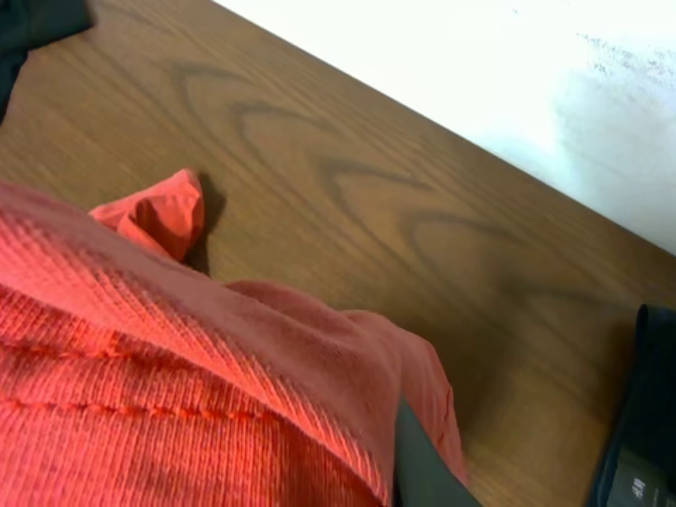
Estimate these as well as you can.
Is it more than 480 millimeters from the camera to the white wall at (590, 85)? no
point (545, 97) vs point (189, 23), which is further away point (189, 23)
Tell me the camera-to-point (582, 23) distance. 277 millimeters
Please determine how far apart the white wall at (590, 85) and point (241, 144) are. 296 millimeters
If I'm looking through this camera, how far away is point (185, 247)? 381 millimeters
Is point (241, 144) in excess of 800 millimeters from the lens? no
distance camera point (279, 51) 483 millimeters
